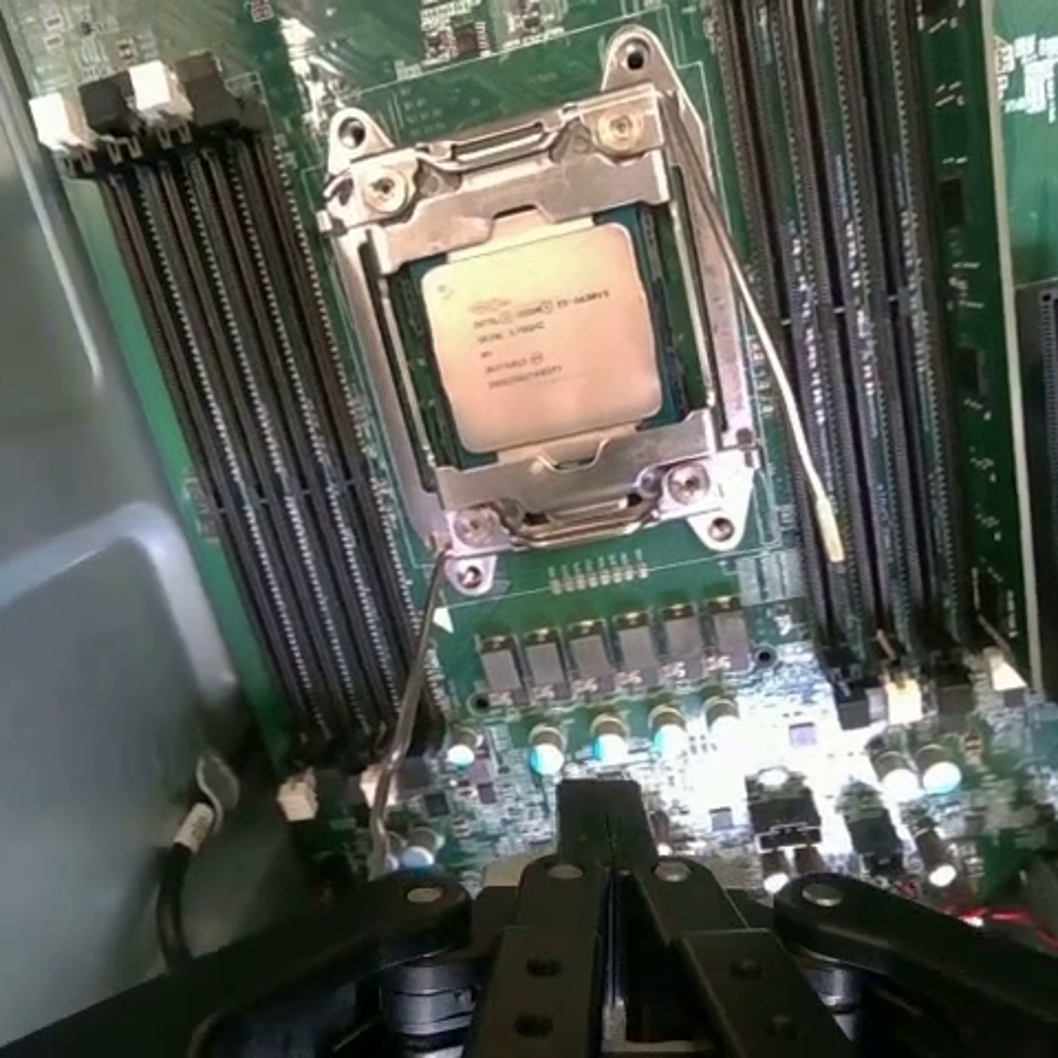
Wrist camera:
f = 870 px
[request] would the cpu be more than 10 cm across
(A) No (B) Yes
[reply] (A) No
